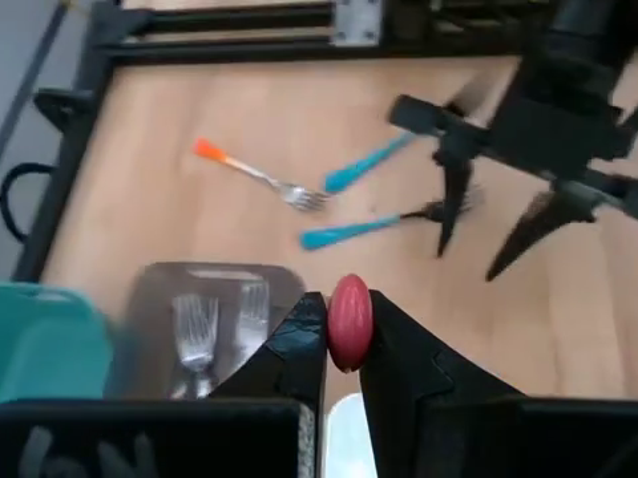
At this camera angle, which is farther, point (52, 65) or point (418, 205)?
point (52, 65)

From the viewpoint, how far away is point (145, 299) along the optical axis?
0.410 metres

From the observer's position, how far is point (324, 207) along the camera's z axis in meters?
0.423

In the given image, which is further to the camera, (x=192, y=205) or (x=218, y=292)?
(x=192, y=205)

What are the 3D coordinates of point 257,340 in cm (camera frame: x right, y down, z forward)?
(-5.5, 8.9, 37.7)

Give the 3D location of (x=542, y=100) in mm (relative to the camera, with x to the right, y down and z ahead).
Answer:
(123, -77, 244)

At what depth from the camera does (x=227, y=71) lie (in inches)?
19.99

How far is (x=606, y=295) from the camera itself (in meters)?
0.359

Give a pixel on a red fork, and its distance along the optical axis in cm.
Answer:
(347, 319), 9.1 cm

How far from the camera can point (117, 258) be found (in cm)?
43.2

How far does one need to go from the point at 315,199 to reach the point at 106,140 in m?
0.266

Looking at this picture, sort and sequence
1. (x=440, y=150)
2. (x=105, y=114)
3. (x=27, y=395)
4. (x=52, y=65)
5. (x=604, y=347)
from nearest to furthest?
(x=440, y=150)
(x=604, y=347)
(x=27, y=395)
(x=105, y=114)
(x=52, y=65)

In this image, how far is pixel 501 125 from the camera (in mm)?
260

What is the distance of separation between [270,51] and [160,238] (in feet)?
0.813

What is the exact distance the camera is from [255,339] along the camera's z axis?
37.8 cm

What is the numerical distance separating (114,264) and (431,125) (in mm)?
332

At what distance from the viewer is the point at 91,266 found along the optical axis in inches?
17.02

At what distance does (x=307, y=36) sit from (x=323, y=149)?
144mm
